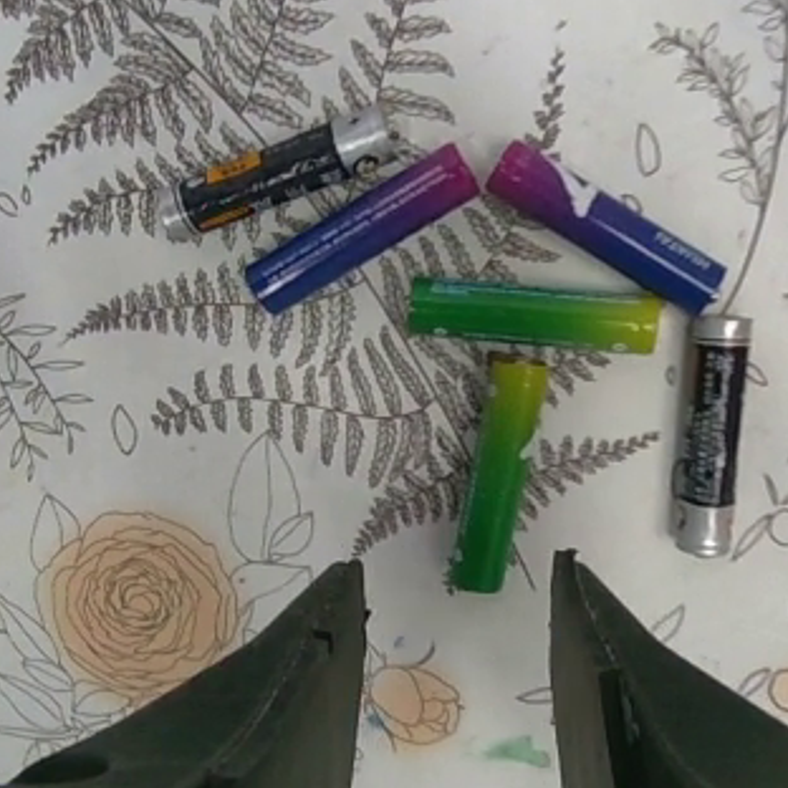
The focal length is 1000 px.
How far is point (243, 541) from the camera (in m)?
0.19
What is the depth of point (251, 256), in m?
0.18
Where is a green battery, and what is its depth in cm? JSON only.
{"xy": [519, 382], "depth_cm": 17.2}
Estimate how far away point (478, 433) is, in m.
0.18
